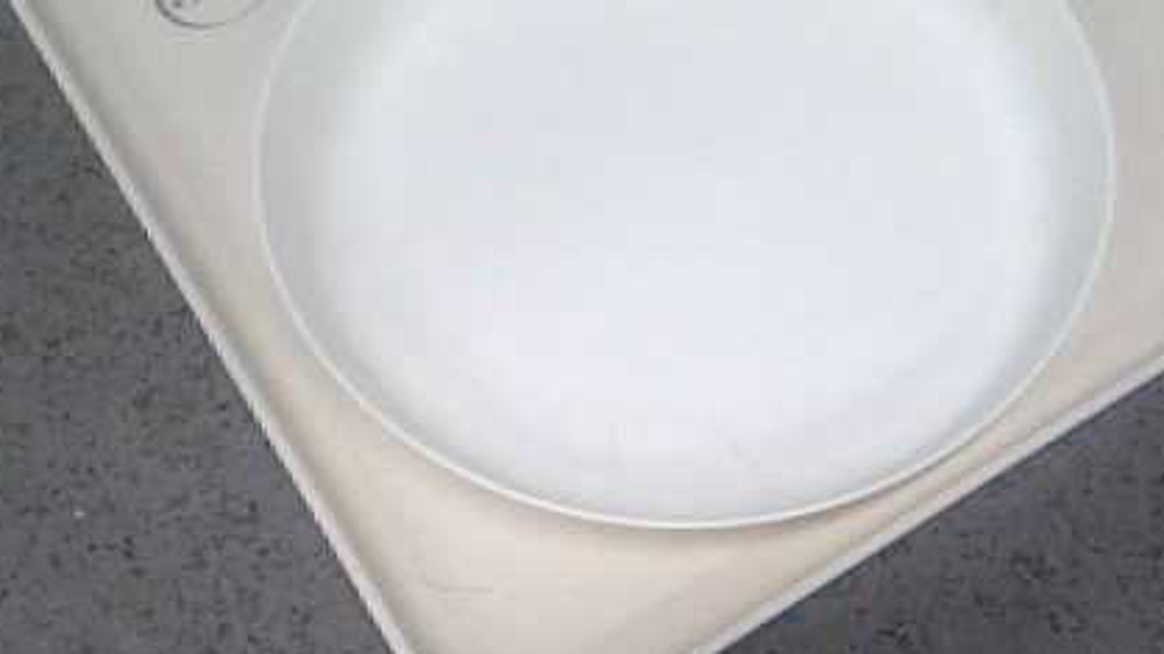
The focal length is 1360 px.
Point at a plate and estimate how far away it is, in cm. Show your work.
Location: (686, 190)
Edge pixels: (263, 219), (1109, 219)
Size in the image = 1109 - 263 = 846 px
Actual size ≈ 18.2 cm
Depth = focal length × actual size / size in the image = 1360 × 18.2 / 846 = 29.3 cm
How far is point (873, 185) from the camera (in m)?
0.315
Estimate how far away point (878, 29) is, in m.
0.331
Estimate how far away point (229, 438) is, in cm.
29.1
